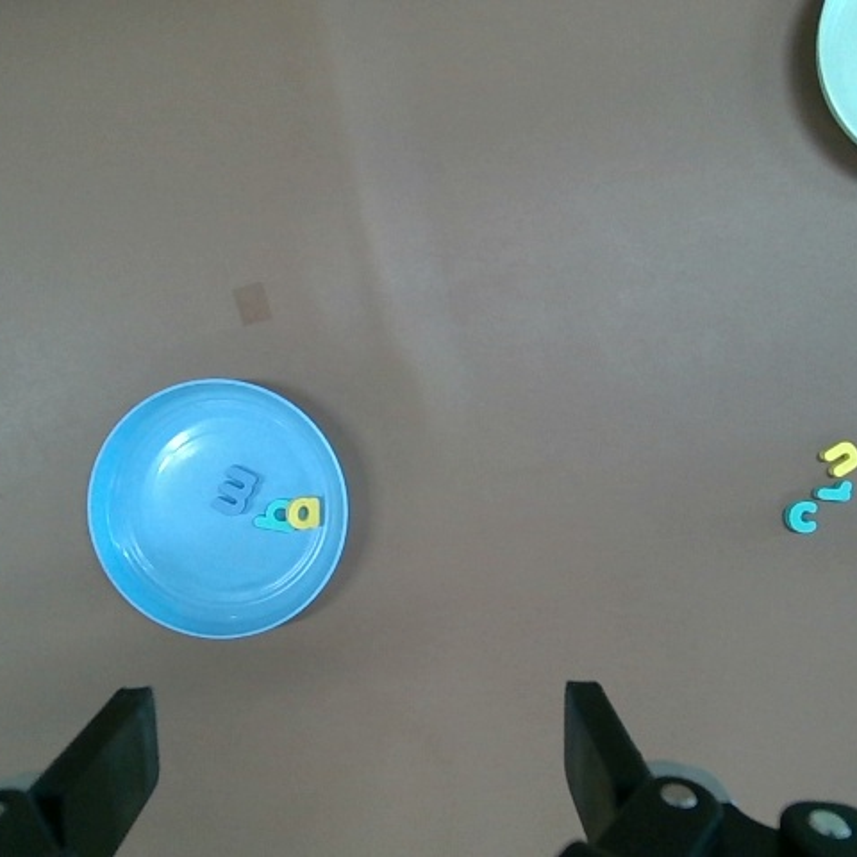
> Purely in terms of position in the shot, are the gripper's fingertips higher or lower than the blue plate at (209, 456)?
lower
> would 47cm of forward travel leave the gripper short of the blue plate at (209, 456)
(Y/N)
N
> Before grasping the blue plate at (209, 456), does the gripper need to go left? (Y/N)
Y
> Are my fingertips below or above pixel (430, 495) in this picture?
below
